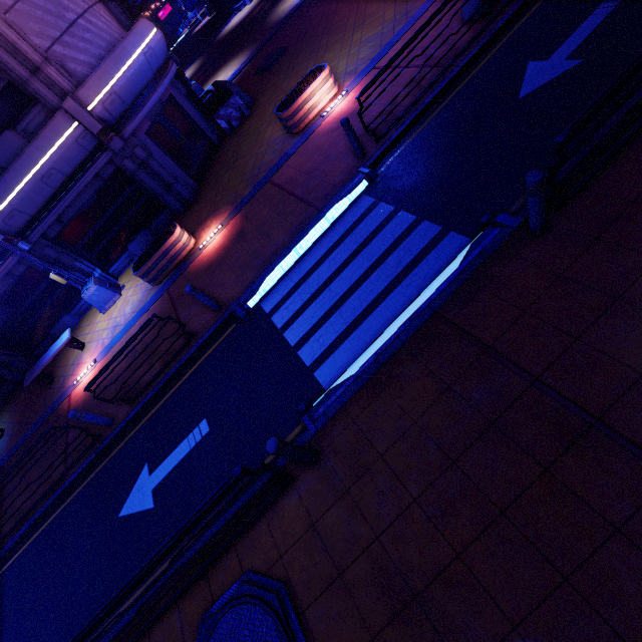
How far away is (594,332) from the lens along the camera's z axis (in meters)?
3.98

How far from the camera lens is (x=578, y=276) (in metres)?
4.38

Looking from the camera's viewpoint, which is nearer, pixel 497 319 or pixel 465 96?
pixel 497 319

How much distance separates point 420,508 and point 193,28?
6800cm

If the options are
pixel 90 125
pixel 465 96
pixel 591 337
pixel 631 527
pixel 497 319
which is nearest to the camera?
pixel 631 527

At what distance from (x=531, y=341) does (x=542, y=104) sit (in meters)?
5.22

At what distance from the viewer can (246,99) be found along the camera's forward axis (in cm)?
1523

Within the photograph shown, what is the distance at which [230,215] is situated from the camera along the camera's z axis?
1098cm

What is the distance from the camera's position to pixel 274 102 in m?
13.9

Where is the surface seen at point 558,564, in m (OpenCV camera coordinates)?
(2.39, 2.45, 3.24)

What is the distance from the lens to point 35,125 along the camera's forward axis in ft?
34.0

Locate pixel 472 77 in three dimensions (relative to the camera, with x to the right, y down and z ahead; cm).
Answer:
(373, -597, 788)

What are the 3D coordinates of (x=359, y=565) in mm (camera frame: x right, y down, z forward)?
(499, 3157, 4148)

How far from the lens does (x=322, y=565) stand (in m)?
4.38

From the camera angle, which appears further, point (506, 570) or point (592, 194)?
point (592, 194)

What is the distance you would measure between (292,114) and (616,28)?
809 centimetres

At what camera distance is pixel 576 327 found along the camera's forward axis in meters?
4.11

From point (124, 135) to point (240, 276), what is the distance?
7201mm

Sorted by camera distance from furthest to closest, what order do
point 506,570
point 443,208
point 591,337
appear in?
point 443,208 > point 591,337 > point 506,570

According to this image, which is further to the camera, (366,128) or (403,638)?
(366,128)

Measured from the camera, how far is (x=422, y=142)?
7730mm

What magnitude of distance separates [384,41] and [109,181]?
11.1 m

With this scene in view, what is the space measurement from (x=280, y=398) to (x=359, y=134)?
24.7ft
